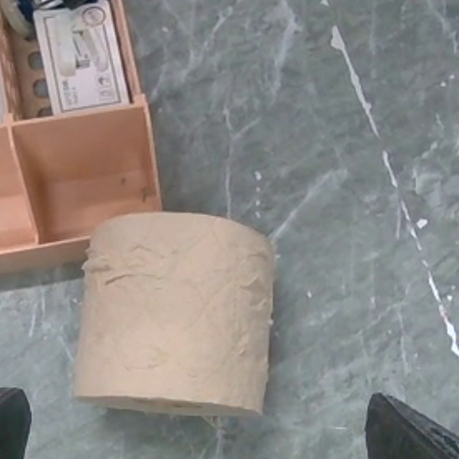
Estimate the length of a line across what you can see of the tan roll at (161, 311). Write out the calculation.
True span: about 11.0 cm
Opposite edges: (83, 306), (270, 320)
Apparent span = sqrt((270 - 83)^2 + (320 - 306)^2) = 188 px
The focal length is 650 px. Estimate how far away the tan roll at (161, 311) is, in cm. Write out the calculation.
Depth = focal length * true span / apparent span = 650 * 11.0 / 188 = 38.0 cm
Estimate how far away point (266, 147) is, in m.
0.495
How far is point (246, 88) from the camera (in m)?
0.503
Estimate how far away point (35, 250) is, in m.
0.425
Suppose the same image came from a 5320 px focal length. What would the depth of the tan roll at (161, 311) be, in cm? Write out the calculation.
Depth = focal length * true span / apparent span = 5320 * 11.0 / 188 = 311.3 cm
